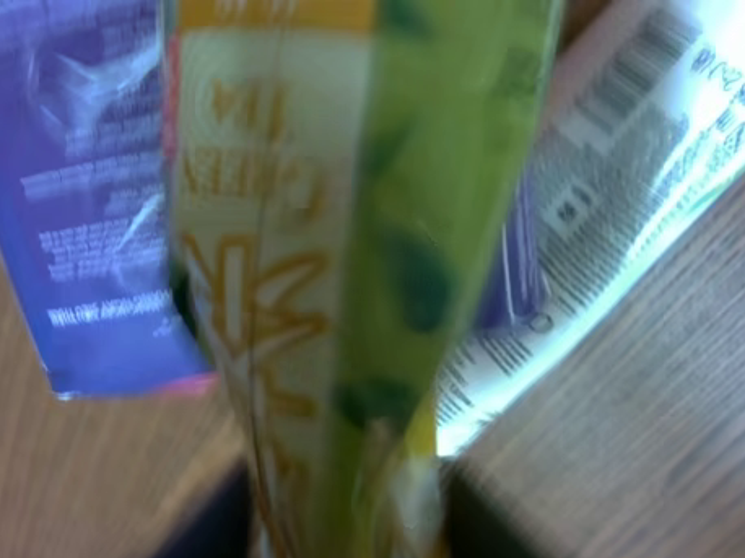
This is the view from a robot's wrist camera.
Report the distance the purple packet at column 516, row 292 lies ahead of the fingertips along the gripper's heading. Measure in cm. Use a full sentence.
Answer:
The forward offset of the purple packet at column 516, row 292 from the gripper's fingertips along the tool axis is 5.3 centimetres.
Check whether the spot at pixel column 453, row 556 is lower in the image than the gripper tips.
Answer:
Yes.
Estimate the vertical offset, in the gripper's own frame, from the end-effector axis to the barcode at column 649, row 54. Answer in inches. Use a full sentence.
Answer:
In the end effector's frame, the vertical correction needed to align with the barcode at column 649, row 54 is 2.8 inches up.
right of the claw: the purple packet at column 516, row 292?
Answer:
yes
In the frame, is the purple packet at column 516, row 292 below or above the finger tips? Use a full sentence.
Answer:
The purple packet at column 516, row 292 appears above the finger tips in the frame.
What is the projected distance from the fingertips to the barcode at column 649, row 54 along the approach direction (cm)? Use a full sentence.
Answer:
In the pointing direction, the distance still to close between the jaws and the barcode at column 649, row 54 is 5.6 centimetres.
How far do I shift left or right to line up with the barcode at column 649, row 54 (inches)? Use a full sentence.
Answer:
I need to move sideways to line up with the barcode at column 649, row 54, and the move is 2.6 inches right.
